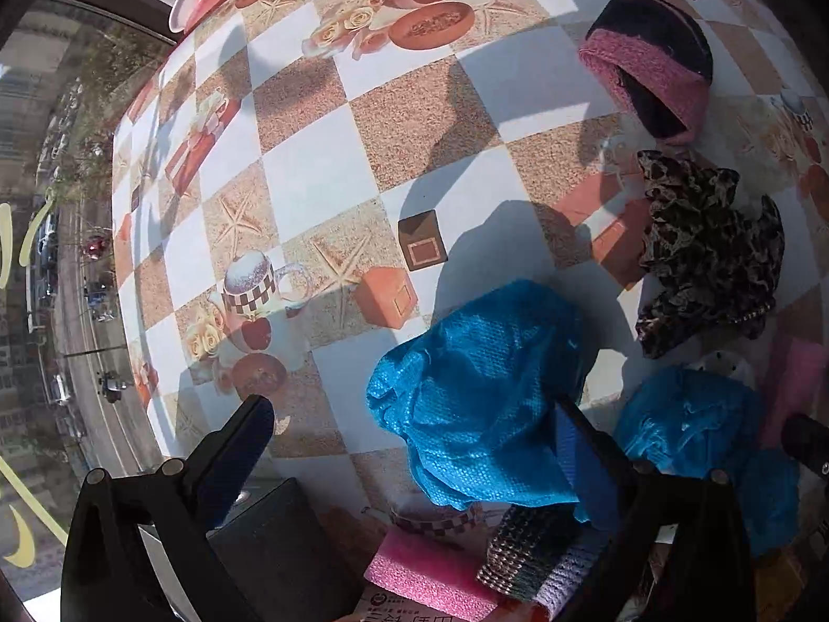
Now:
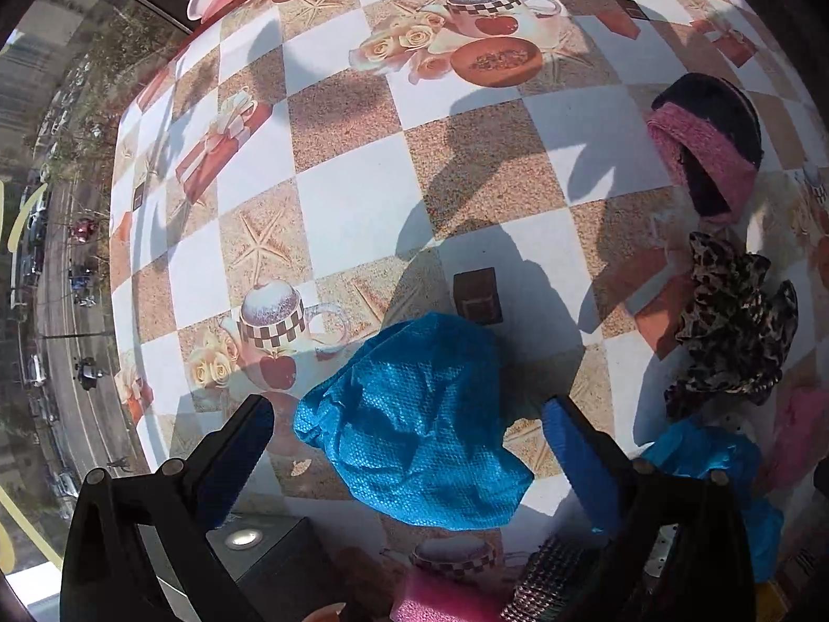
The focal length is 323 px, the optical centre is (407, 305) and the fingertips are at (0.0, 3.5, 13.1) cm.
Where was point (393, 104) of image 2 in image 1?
[339, 81]
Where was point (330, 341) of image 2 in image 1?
[296, 298]
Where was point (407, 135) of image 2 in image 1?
[351, 104]
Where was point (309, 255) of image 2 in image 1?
[275, 223]
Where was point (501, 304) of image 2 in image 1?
[445, 244]
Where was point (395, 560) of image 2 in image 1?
[376, 519]
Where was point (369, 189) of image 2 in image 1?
[321, 157]
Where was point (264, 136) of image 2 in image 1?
[234, 127]
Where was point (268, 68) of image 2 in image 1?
[235, 68]
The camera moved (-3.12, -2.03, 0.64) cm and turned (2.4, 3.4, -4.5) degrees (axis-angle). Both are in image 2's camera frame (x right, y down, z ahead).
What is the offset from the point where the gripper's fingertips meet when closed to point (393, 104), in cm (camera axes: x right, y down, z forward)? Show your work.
Match in image 1: (339, 81)
Lens distortion: too large to triangulate
Estimated depth: about 15.0 cm
Right of the camera: about -0.8 cm
Down from the camera: about -10.9 cm
From the fingertips = (right, down, depth) - fingertips = (-0.8, -10.9, 15.0) - (0.0, 3.5, 13.1) = (-0.8, -14.4, 1.9) cm
Would the fingertips close on that exact spot? no
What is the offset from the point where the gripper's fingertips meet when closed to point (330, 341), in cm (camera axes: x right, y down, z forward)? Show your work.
Match in image 1: (296, 298)
Lens distortion: small
With the camera's turn undone = (296, 298) rotated by (-2.4, -3.4, 4.5) degrees = (275, 302)
Parallax in x = 275 - 330 = -55 px
Pixels from centre = 275 - 407 = -132 px
Depth = (focal length * move right - pixels from centre * move ahead) / parallax = (323 * (-3.12) - (-132) * 0.64) / (-55) = (-1007.76 - (-84.48)) / (-55) = -923.28 / (-55) = 16.8 cm
Right of the camera = (x - centre x) * depth / focal length = (330 - 407) * 16.8 / 323 = -4.0 cm
Down from the camera = (y - centre y) * depth / focal length = (341 - 305) * 16.8 / 323 = 1.9 cm
From the fingertips = (right, down, depth) - fingertips = (-4.0, 1.9, 16.8) - (0.0, 3.5, 13.1) = (-4.0, -1.6, 3.7) cm
Would the fingertips close on that exact spot? no
